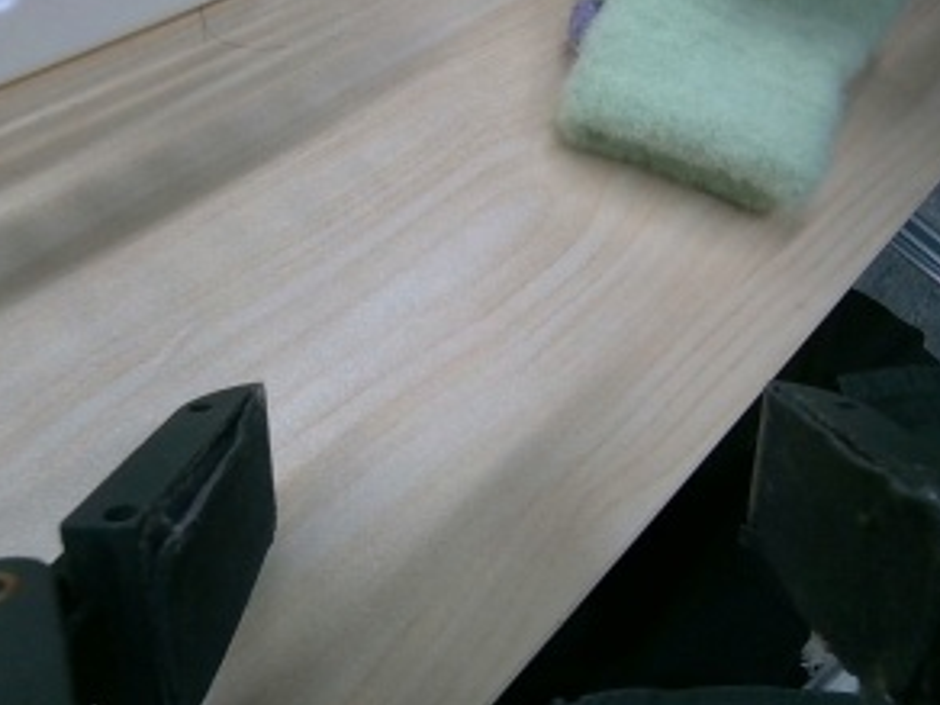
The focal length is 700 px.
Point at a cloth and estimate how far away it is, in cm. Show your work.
Location: (713, 72)
Opposite edges: (564, 99), (845, 99)
Size in pixels = 845 − 564 = 281 px
Actual size ≈ 6.7 cm
Distance = focal length × actual size ÷ size in pixels = 700 × 6.7 ÷ 281 = 16.7 cm
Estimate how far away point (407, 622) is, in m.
0.109
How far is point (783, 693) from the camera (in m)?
0.183
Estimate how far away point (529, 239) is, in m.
0.148
